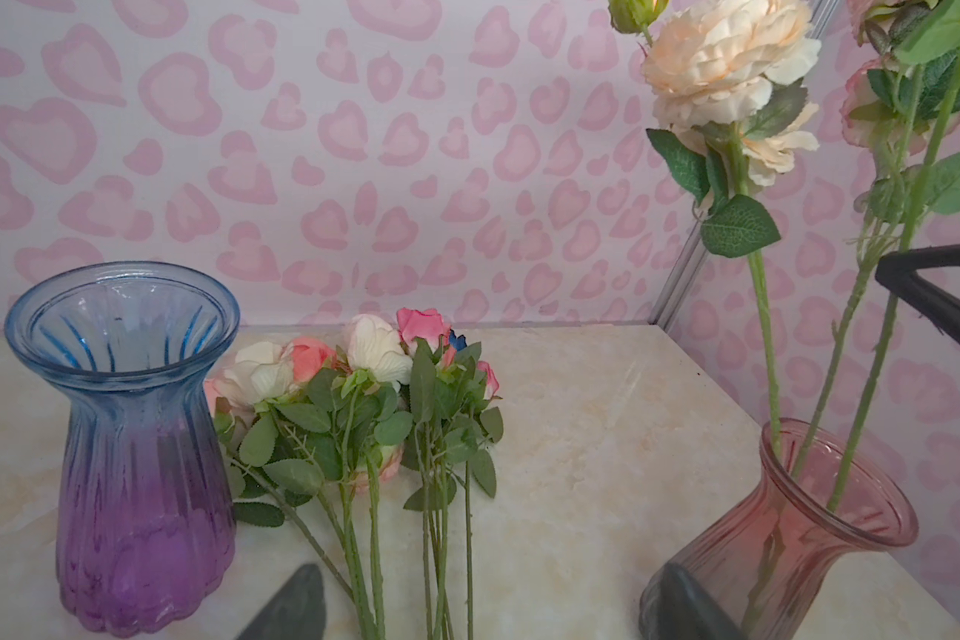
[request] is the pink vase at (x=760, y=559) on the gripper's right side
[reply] Yes
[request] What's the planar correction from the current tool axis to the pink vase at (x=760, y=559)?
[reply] 19.8 cm to the right and 22.1 cm down.
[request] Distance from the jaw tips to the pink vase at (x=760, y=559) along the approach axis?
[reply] Roughly 17.7 cm.
